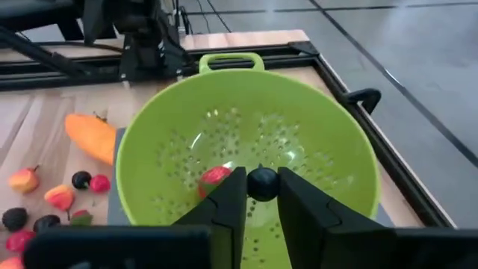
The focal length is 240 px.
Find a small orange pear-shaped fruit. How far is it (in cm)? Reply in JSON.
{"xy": [24, 181], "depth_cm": 31.9}
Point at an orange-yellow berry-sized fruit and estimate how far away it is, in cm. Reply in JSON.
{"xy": [60, 195], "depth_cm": 31.1}
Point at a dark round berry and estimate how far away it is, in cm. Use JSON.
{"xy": [16, 216], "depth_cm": 29.3}
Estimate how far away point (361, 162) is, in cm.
15.7
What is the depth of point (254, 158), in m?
0.222
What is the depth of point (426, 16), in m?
3.090
